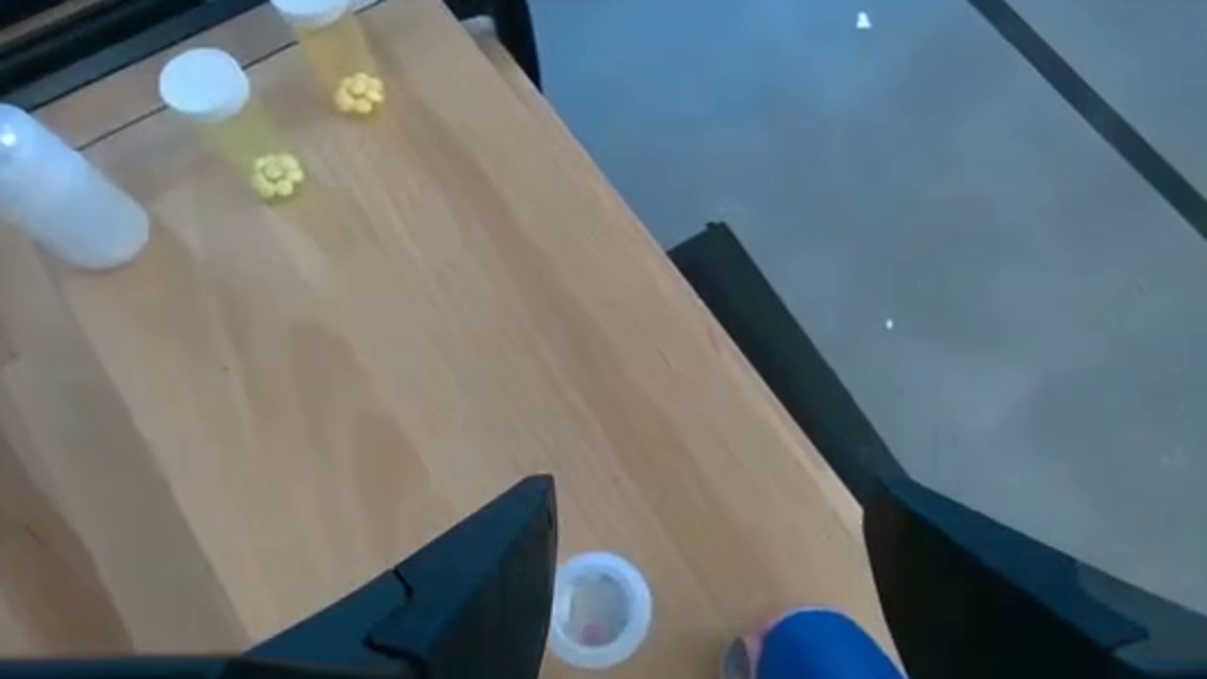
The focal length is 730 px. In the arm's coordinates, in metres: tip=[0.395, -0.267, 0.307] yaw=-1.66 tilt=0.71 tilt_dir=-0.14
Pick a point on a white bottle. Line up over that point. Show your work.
White bottle: at (10, 163)
Where the gripper would land: (663, 584)
Error right in the image: about -0.215 m
Error up in the image: about 0.126 m
Image right, in the arm's axes = (cos(yaw), sin(yaw)) = (cos(-1.66), sin(-1.66)) = (-0.089, -0.996)
Image up, in the arm's axes = (-sin(yaw), cos(yaw)) = (0.996, -0.089)
Move = error right * image right + error up * image up = -0.215 * (-0.089, -0.996) + 0.126 * (0.996, -0.089) = (0.145, 0.203) m
New position = tip + move = (0.395, -0.267) + (0.145, 0.203) = (0.540, -0.064) m
Length of the move = sqrt(0.145^2 + 0.203^2) = 0.249 m
Lined up before the move (within 0.02 m)? 0.249 >= 0.02, so no
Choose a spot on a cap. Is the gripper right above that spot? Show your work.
Cap: at (204, 84)
Where the gripper would land: (663, 584)
Error right in the image: about -0.156 m
Error up in the image: about 0.155 m
Image right, in the arm's axes = (cos(yaw), sin(yaw)) = (cos(-1.66), sin(-1.66)) = (-0.089, -0.996)
Image up, in the arm's axes = (-sin(yaw), cos(yaw)) = (0.996, -0.089)
Move = error right * image right + error up * image up = -0.156 * (-0.089, -0.996) + 0.155 * (0.996, -0.089) = (0.168, 0.142) m
New position = tip + move = (0.395, -0.267) + (0.168, 0.142) = (0.563, -0.125) m
Length of the move = sqrt(0.168^2 + 0.142^2) = 0.220 m
Lined up (within 0.02 m)? 0.220 >= 0.02, so no
